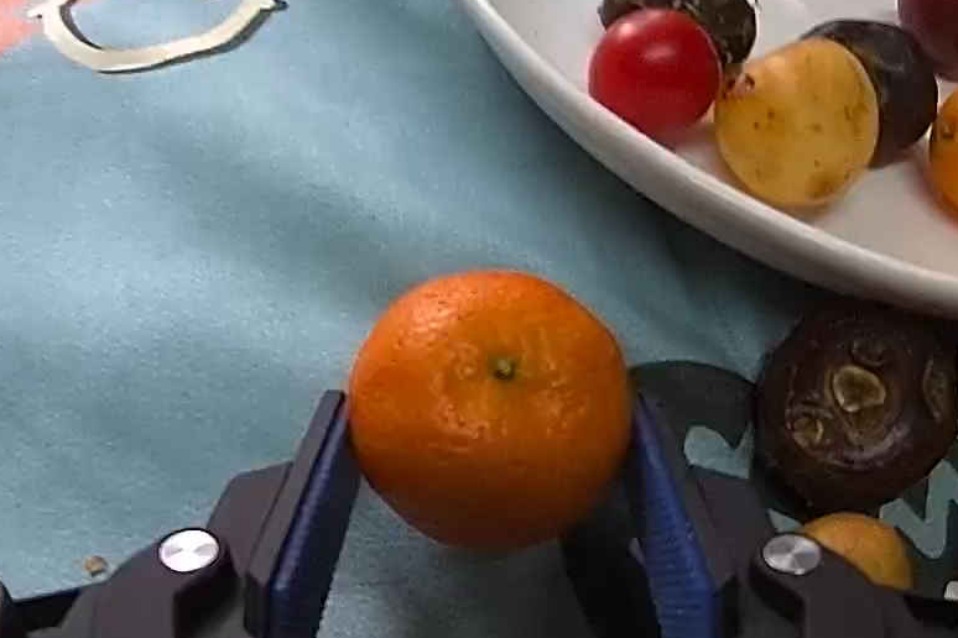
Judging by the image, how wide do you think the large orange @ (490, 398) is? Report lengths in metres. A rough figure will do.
0.04 meters

